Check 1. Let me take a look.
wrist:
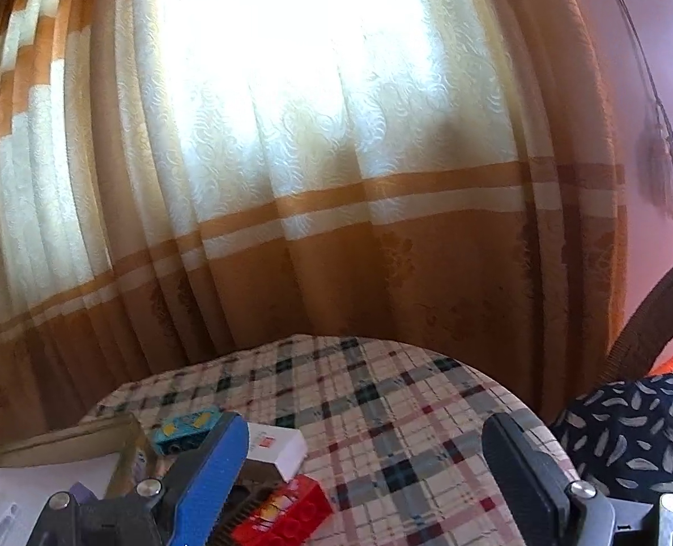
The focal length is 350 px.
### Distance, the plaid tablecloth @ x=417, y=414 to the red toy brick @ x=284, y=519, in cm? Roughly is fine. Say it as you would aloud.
Fourteen centimetres.

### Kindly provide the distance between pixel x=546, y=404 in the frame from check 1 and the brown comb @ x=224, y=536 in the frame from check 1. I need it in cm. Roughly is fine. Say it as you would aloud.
Forty-seven centimetres.

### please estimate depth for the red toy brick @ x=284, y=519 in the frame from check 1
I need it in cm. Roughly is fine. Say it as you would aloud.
Sixteen centimetres.

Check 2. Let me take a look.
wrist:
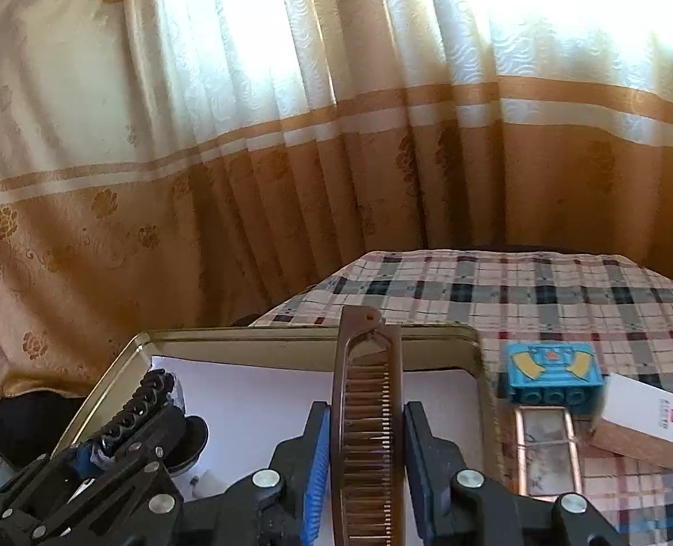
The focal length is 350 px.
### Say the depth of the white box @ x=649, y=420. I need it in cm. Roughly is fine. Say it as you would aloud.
Thirteen centimetres.

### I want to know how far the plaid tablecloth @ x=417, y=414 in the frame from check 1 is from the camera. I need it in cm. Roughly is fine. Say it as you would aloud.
Twenty-five centimetres.

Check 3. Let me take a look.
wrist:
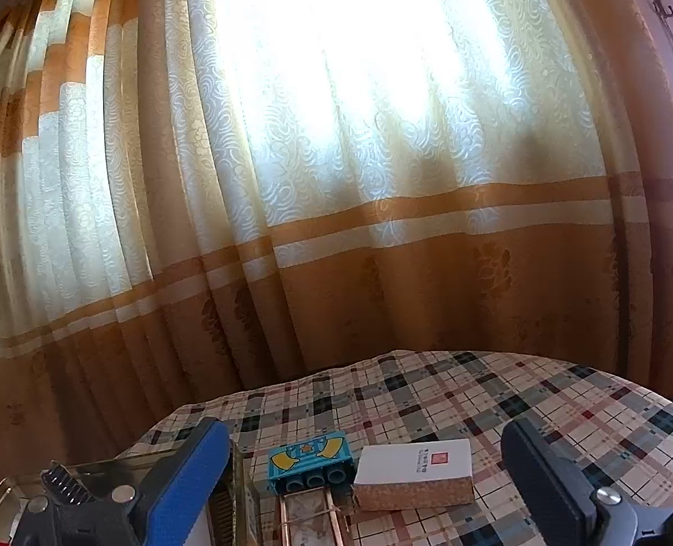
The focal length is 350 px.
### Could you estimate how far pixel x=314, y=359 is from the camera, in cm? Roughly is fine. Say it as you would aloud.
Fifty-five centimetres.

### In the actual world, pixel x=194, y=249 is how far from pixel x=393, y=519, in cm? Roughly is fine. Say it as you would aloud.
Fifty-four centimetres.

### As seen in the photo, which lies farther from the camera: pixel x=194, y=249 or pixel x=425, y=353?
Pixel x=194, y=249.

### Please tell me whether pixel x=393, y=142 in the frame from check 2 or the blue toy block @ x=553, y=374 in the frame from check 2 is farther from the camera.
Pixel x=393, y=142 in the frame from check 2.

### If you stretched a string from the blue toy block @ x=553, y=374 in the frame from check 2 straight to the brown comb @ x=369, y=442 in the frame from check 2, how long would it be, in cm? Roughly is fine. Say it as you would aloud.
Fourteen centimetres.

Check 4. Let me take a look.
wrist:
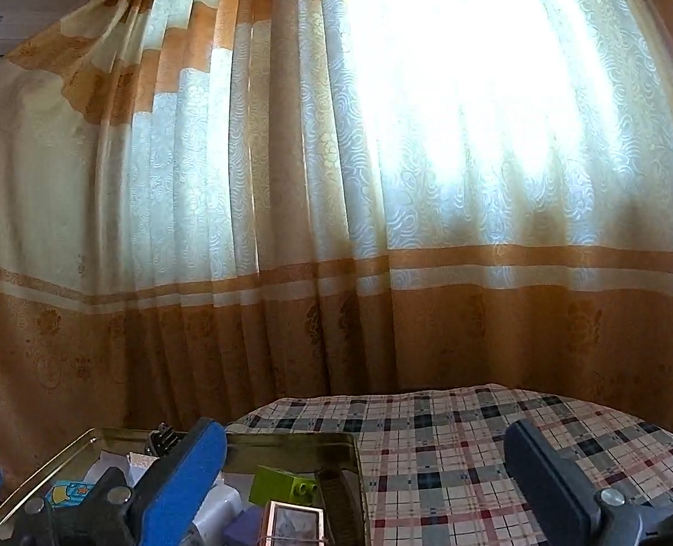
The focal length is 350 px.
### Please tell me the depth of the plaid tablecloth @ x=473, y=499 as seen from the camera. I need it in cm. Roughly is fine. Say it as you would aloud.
Twenty-two centimetres.

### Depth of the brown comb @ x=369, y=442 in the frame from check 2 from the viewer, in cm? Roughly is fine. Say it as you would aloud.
Ten centimetres.

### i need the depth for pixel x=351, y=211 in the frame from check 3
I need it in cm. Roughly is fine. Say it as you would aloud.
Fifty-five centimetres.

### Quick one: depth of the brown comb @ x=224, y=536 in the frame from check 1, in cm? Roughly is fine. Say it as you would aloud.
Sixteen centimetres.

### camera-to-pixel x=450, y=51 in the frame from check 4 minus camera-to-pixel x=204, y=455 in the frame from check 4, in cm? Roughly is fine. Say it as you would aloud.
Forty-two centimetres.

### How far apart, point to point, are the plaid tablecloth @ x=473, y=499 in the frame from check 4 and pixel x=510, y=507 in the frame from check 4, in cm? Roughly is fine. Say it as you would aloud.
Three centimetres.

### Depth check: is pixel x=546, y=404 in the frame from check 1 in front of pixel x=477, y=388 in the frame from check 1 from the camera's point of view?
No.

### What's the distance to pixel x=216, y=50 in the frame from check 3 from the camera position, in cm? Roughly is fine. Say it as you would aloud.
Fifty-one centimetres.

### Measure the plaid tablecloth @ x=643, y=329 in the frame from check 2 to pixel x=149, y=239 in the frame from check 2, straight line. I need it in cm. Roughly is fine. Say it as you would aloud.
One hundred fifteen centimetres.

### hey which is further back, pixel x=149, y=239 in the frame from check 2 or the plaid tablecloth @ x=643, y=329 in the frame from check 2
Pixel x=149, y=239 in the frame from check 2.

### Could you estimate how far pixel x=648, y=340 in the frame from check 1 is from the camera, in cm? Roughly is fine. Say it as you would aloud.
Thirty centimetres.

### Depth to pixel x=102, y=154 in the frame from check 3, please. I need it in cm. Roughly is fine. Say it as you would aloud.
Sixty-five centimetres.

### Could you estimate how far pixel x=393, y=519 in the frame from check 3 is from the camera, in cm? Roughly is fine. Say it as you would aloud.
Eighteen centimetres.

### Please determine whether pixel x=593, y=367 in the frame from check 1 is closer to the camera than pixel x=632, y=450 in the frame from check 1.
No.

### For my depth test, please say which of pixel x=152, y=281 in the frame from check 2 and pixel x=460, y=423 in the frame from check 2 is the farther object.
Pixel x=152, y=281 in the frame from check 2.

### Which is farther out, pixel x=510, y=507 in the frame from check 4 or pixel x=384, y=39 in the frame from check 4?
Pixel x=384, y=39 in the frame from check 4.

